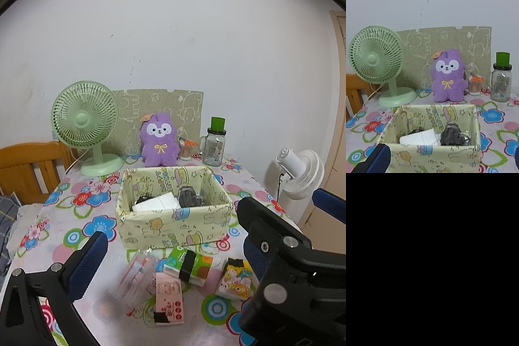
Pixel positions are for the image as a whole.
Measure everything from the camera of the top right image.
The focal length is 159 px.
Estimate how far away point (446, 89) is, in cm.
59.8
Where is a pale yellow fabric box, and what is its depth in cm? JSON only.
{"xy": [433, 159], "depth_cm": 27.3}
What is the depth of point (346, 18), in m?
0.608
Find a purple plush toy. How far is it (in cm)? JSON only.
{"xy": [449, 76], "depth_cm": 59.8}
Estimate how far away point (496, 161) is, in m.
0.340
